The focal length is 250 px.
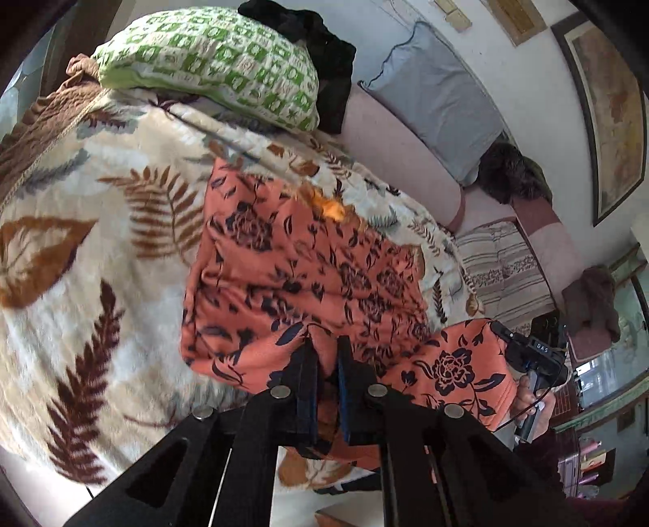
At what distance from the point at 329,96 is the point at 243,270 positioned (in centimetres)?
55.4

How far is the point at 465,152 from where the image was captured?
0.79 meters

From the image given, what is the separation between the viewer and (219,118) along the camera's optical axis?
38.0cm

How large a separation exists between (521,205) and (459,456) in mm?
1249

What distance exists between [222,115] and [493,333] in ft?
2.00

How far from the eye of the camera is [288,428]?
0.07m

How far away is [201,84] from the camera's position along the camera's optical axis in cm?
31.2

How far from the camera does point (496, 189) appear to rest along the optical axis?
2.957ft

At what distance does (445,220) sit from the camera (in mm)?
889

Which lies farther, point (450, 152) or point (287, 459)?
point (450, 152)

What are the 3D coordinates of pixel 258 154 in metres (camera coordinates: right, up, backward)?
(-0.115, 0.221, -0.394)

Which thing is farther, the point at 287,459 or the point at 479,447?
the point at 287,459

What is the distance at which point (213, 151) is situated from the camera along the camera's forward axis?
344 millimetres

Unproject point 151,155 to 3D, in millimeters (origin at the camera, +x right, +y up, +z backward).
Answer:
(-245, 176, -260)

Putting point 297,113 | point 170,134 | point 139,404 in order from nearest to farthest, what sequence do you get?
point 139,404
point 170,134
point 297,113

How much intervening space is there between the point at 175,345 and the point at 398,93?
34.18 inches

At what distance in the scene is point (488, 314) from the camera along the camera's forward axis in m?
0.79

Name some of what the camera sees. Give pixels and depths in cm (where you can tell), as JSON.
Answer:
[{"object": "leaf-patterned blanket", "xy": [102, 251]}, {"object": "green-and-white pillow", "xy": [219, 61]}, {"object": "grey cushion", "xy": [438, 97], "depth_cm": 62.1}, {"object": "orange garment", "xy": [308, 264]}]
